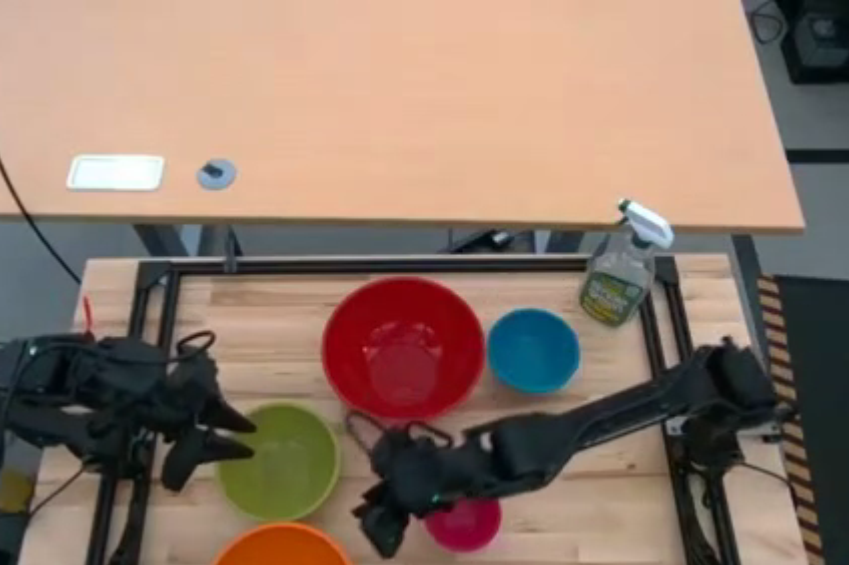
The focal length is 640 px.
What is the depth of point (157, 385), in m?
0.741
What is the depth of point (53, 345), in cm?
68.8
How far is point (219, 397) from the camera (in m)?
0.795
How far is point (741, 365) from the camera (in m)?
0.681
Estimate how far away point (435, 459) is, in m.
0.652
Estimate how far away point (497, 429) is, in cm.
69.2
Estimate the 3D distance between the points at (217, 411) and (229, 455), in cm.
6.5
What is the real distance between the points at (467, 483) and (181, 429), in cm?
33.8
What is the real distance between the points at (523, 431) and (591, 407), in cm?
7.5
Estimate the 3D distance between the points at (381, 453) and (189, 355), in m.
0.252
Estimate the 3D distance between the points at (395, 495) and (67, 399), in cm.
37.8
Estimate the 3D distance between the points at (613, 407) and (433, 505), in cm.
23.6
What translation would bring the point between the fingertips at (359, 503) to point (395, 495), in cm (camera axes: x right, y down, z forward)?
4.8, -2.6, -7.2
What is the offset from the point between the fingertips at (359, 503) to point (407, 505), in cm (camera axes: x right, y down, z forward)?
6.3, -1.5, -7.8
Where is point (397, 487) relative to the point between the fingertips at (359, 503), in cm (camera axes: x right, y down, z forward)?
5.1, -3.8, -8.7
